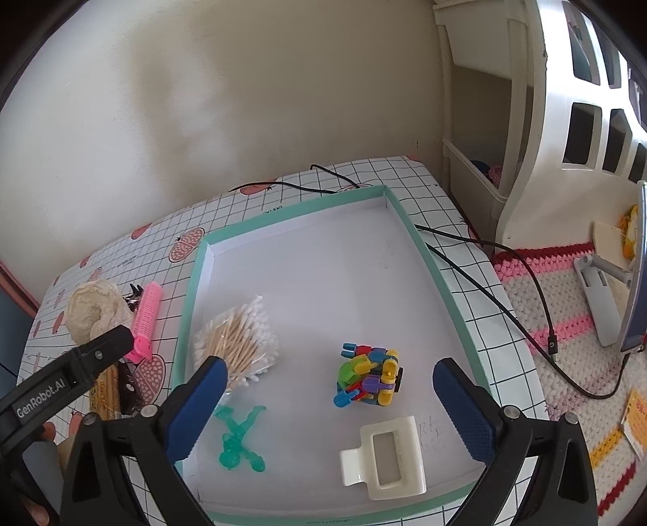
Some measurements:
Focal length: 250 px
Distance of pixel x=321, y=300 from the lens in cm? Measured from the camera, pixel x=321, y=300 is 22.2 cm away.
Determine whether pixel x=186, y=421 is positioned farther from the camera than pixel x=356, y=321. no
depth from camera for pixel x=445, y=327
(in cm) The depth of pixel x=445, y=327 is 18.1 cm.
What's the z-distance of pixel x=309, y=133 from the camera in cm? Pixel x=309, y=133 lies at roughly 39.4 cm from the camera.
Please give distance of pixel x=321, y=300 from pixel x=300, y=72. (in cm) The straight-line distance between pixel x=321, y=300 and pixel x=300, y=72 is 37.9 cm.
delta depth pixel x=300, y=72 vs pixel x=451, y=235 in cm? Pixel x=300, y=72 is farther from the camera than pixel x=451, y=235 by 6.5 cm.
